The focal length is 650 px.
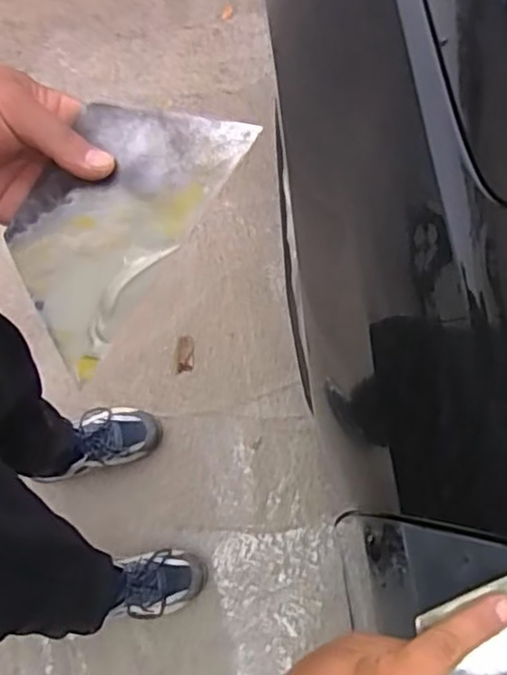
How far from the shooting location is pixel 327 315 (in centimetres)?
91.6

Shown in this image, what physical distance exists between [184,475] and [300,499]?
0.232 metres

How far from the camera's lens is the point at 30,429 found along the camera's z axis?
1040 millimetres

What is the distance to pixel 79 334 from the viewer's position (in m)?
0.381

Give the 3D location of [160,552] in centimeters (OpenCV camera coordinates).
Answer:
(-17.1, 39.7, 120.6)

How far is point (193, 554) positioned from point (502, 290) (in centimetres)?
96.7

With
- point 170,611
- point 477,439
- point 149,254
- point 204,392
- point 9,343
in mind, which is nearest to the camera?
point 149,254

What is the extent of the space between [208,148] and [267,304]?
1002mm

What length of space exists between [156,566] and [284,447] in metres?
0.326

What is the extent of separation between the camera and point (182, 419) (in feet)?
4.281

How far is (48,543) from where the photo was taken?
772 millimetres

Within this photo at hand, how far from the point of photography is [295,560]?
122.9cm

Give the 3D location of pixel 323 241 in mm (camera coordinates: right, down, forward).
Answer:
(100, -137, 927)

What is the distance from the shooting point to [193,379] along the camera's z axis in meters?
1.324

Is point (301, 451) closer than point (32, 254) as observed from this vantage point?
No

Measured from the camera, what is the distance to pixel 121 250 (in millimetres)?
373

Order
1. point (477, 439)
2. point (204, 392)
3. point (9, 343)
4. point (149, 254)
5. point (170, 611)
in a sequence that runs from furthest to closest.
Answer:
point (204, 392), point (170, 611), point (9, 343), point (477, 439), point (149, 254)

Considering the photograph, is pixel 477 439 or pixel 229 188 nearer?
pixel 477 439

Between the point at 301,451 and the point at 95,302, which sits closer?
the point at 95,302

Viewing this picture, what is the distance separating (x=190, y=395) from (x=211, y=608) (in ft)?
1.322

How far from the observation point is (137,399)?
1.316 m

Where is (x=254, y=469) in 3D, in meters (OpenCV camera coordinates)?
(0.002, 0.261, 1.283)

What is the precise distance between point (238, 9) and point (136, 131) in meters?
1.424
